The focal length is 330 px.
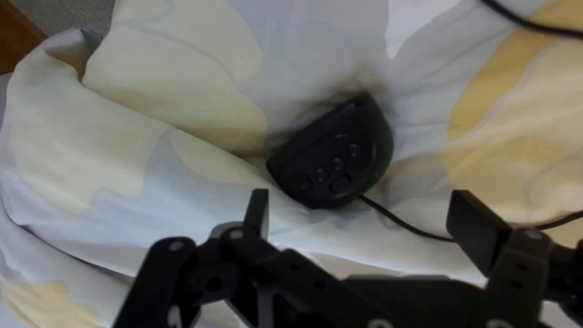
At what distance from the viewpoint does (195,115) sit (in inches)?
10.33

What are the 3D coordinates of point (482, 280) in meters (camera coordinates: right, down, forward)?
(0.148, 0.091, 0.263)

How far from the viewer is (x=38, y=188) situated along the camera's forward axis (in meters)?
0.292

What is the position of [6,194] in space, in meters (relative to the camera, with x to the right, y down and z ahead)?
(-0.270, 0.027, 0.315)

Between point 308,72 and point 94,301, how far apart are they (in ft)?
0.963

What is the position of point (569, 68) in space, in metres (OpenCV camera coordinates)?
(0.176, -0.062, 0.214)

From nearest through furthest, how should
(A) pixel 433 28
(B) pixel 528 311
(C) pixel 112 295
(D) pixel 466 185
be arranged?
(B) pixel 528 311 → (A) pixel 433 28 → (D) pixel 466 185 → (C) pixel 112 295

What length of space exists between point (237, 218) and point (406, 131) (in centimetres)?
14.3

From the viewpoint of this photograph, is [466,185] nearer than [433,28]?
No

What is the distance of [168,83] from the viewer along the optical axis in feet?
0.843

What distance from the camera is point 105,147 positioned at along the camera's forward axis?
0.848 feet

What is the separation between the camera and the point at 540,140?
0.828ft

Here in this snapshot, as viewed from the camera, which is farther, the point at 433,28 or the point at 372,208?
the point at 372,208

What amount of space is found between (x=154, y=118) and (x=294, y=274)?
0.222 metres

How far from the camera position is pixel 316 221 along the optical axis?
25.0 centimetres

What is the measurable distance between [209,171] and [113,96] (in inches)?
4.12

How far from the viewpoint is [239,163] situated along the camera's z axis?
258mm

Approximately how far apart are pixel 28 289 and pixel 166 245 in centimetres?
33.0

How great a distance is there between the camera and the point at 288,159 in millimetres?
255

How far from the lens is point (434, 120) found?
24.6 centimetres

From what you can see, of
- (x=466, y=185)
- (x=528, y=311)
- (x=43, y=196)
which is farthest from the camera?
(x=43, y=196)

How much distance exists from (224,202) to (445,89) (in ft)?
0.583

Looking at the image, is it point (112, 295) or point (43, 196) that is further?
point (112, 295)
